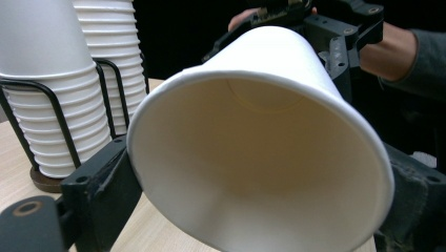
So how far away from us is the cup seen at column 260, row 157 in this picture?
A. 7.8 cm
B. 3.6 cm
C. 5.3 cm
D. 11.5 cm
D

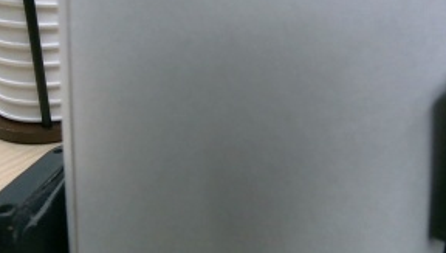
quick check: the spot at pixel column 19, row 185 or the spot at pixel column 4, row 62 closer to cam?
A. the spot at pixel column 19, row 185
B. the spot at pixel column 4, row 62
A

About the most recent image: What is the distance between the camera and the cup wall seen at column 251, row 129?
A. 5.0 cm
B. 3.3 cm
A

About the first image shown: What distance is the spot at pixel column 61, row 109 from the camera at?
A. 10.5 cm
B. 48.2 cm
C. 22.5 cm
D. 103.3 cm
C

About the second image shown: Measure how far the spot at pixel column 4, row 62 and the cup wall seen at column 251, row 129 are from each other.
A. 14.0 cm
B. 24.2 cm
B

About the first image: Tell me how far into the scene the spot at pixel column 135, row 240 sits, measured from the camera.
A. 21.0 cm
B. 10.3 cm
A

